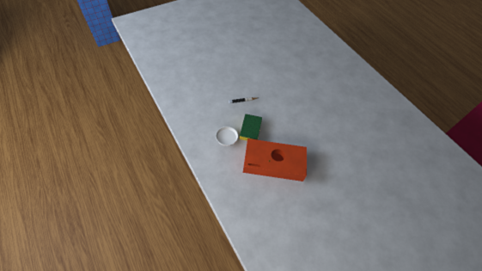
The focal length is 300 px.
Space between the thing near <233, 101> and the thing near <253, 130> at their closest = 7.8 cm
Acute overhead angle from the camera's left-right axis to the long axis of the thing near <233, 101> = 12 deg
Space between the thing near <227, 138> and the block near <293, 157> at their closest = 3.8 cm
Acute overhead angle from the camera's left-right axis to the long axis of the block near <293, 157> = 7 deg
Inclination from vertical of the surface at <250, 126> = 90 deg
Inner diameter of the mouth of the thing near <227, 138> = 7.9 cm
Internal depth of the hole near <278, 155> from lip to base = 3.1 cm
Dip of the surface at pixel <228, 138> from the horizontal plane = 1 deg
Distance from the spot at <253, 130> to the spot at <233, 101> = 16.5 cm
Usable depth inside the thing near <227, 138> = 1.2 cm
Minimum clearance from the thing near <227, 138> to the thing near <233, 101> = 12.2 cm
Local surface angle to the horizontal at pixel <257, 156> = 0 deg
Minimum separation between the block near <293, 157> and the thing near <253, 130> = 1.6 cm
